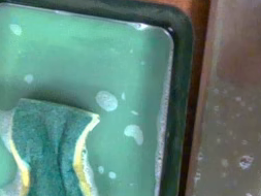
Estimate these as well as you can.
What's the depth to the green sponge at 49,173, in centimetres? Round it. It's 27 cm away.
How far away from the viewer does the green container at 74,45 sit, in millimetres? The camera is 313 mm from the green container at 74,45.
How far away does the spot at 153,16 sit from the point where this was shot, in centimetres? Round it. 31 cm from the camera.
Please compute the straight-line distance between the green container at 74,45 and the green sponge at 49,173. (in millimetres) The distance is about 119 mm.
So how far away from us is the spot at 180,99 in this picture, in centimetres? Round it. The camera is 31 cm from the spot at 180,99.
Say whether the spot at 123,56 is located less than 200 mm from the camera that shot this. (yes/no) no
